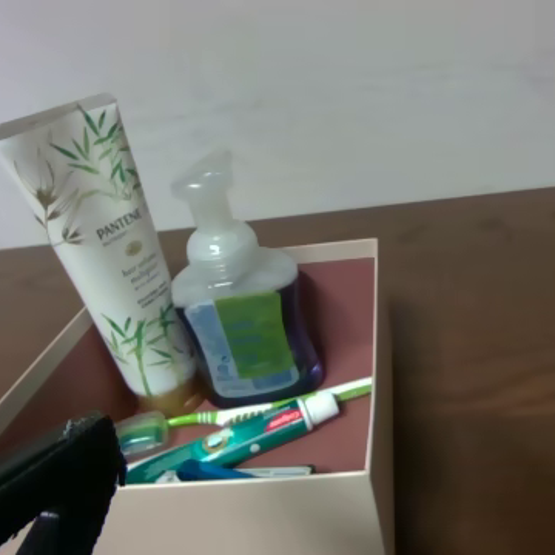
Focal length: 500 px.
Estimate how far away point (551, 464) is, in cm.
27.4
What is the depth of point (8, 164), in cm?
24.5
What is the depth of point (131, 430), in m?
0.319
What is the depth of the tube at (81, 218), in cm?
30.1
